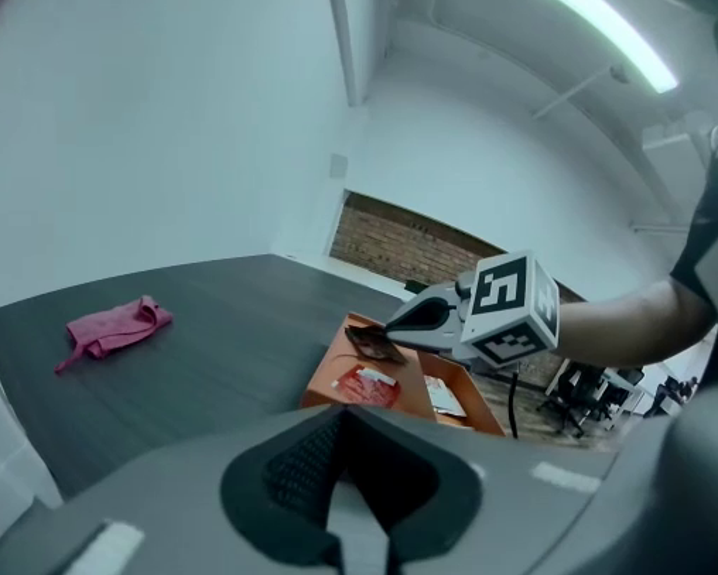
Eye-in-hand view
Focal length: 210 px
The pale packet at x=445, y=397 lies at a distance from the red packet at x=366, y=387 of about 0.209 meters.
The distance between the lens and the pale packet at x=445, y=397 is 0.328 meters.
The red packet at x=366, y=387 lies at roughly 0.202 meters from the camera.
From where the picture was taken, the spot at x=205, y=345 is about 0.264 meters away.
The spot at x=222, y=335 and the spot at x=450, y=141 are 2.191 meters apart.
